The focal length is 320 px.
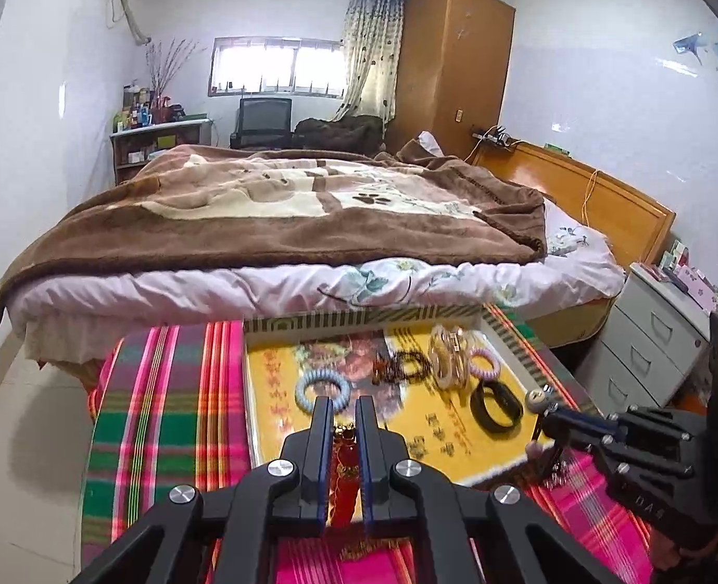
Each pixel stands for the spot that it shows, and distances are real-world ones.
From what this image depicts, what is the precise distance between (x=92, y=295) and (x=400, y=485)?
60.4 centimetres

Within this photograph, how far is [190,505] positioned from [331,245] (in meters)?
0.67

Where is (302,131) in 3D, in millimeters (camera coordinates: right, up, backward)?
(-418, 1238, -2210)

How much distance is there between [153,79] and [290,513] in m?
2.94

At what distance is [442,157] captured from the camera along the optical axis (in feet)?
5.87

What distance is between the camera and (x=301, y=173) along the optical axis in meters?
1.26

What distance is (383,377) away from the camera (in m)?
0.33

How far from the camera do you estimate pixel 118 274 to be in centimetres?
47.5

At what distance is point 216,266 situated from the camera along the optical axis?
0.57 m

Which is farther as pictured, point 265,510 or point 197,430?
point 197,430

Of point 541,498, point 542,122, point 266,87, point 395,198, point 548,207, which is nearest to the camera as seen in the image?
point 541,498

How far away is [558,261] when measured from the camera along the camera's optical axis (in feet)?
3.00

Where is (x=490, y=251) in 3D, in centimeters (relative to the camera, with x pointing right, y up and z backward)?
(38.5, 12.4, -87.8)

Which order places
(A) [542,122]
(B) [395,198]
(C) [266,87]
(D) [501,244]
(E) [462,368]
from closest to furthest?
(E) [462,368] → (D) [501,244] → (B) [395,198] → (A) [542,122] → (C) [266,87]

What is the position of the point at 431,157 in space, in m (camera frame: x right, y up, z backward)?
(0.449, 0.832, -1.816)

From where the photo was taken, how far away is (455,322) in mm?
433

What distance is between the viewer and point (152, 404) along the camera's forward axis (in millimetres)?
253

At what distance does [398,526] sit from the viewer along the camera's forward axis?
0.203 ft

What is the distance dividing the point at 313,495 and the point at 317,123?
251.1cm

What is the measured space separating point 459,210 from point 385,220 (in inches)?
18.25

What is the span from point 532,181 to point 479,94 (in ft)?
2.58

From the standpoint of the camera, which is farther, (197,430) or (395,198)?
(395,198)

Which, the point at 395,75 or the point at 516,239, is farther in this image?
the point at 395,75
